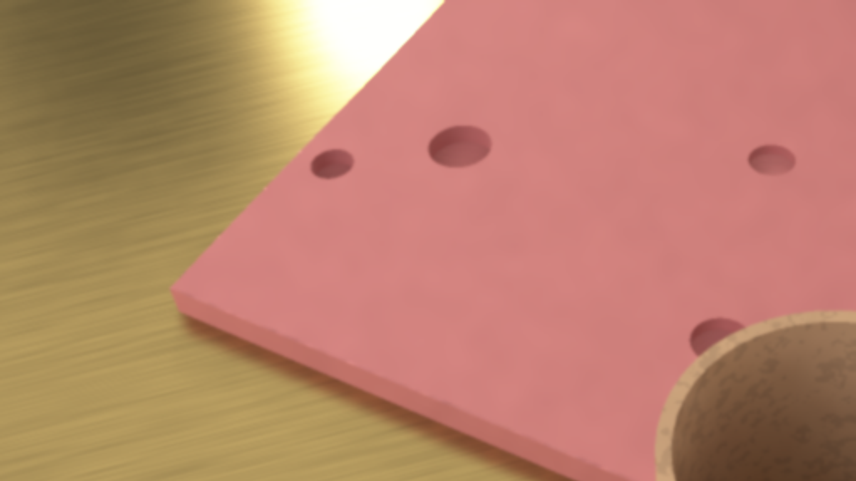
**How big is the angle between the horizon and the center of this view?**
44°

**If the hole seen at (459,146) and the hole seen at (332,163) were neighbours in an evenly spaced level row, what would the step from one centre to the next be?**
38mm

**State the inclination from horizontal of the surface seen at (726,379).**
89°

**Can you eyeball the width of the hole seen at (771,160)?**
13mm

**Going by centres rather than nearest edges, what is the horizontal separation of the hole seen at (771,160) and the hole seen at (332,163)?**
127mm

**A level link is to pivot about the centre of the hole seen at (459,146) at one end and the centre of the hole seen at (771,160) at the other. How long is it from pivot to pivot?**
89mm

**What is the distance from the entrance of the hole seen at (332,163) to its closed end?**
6mm

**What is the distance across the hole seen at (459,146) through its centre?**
19mm

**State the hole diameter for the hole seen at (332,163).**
13mm

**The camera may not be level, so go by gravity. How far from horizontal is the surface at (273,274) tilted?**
0°

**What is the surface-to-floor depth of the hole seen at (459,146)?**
6mm

